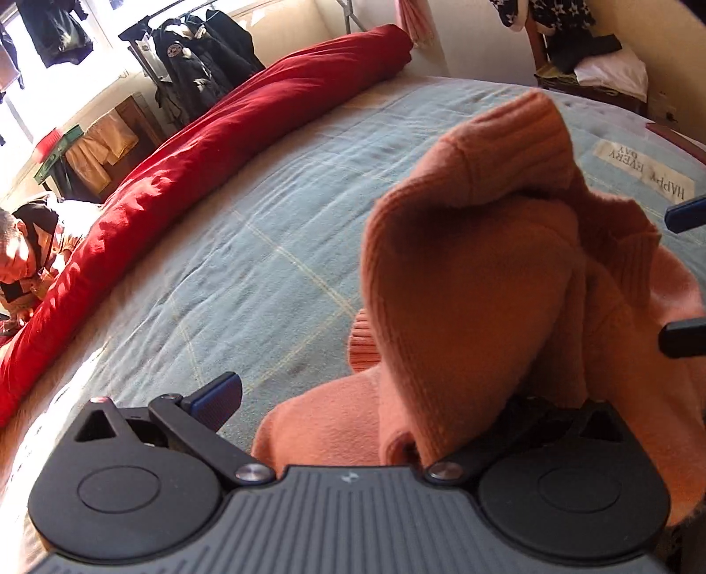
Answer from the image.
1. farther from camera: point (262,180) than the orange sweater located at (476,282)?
yes
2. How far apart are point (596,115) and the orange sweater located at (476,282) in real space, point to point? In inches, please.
23 inches
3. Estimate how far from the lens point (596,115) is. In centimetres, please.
38 centimetres
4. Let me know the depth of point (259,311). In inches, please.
14 inches
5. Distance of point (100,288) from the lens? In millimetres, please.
532 millimetres
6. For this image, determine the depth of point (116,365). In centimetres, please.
40 centimetres
